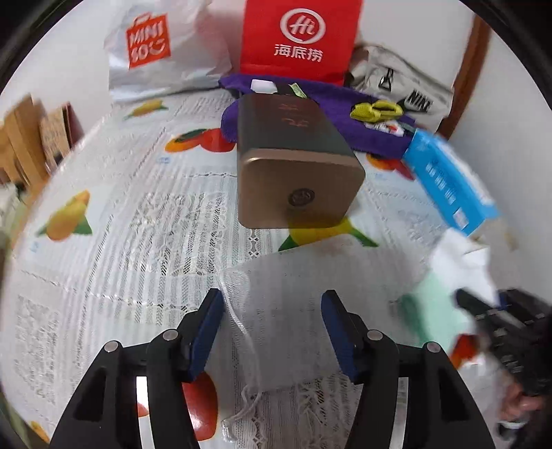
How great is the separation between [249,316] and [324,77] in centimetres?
46.7

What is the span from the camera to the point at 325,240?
160mm

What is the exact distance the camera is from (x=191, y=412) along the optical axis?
8.3cm

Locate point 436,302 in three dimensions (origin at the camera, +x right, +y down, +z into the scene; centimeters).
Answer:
(14.5, 5.5, 14.0)

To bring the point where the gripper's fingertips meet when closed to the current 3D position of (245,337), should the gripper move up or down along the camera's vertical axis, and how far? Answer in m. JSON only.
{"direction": "down", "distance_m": 0.022}

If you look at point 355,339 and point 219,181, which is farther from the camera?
point 219,181

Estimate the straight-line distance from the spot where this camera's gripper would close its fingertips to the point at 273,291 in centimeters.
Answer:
0.3

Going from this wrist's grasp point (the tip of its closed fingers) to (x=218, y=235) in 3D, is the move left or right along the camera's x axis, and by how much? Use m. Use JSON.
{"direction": "left", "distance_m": 0.039}

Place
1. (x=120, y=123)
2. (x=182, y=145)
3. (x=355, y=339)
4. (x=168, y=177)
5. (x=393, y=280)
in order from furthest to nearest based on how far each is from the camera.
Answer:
(x=120, y=123) > (x=182, y=145) > (x=168, y=177) > (x=393, y=280) > (x=355, y=339)

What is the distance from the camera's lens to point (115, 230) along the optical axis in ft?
0.452

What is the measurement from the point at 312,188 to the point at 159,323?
127 millimetres

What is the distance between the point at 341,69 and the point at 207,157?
37.4 centimetres

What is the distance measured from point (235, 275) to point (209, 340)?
5.2cm

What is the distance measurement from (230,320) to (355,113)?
1.195 ft

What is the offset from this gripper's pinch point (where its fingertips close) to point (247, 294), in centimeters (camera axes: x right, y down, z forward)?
(-1.5, -0.1, -0.2)

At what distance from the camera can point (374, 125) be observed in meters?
0.292

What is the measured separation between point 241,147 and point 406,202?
0.192 metres

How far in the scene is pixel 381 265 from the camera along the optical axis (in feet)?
0.504

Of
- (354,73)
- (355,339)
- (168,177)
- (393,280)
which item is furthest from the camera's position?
(354,73)

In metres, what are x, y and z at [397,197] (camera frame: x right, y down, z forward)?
(0.142, -0.049, 0.209)

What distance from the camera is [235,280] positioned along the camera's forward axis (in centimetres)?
13.2

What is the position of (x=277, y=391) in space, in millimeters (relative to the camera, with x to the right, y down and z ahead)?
(3, 85, 98)

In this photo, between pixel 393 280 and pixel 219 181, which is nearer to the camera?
pixel 393 280

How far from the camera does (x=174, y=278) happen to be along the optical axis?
12.6cm

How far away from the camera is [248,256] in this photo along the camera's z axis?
0.143 m

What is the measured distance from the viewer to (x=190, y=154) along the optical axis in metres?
0.198

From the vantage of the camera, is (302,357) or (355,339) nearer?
(355,339)
